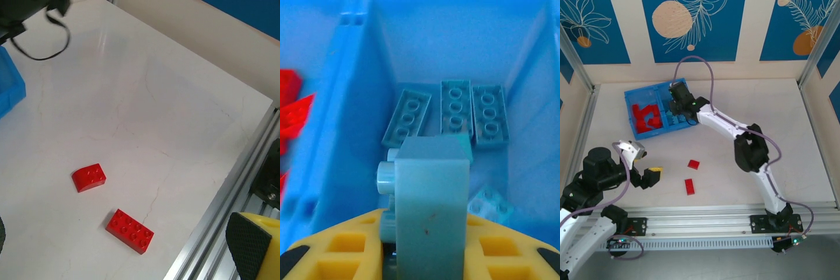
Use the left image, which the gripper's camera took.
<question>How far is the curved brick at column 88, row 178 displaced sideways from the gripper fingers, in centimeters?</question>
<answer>3.8 centimeters to the left, roughly.</answer>
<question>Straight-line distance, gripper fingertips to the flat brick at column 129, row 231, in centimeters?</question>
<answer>About 25.6 centimeters.</answer>
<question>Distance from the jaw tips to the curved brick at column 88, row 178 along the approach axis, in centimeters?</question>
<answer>Close to 23.5 centimeters.</answer>
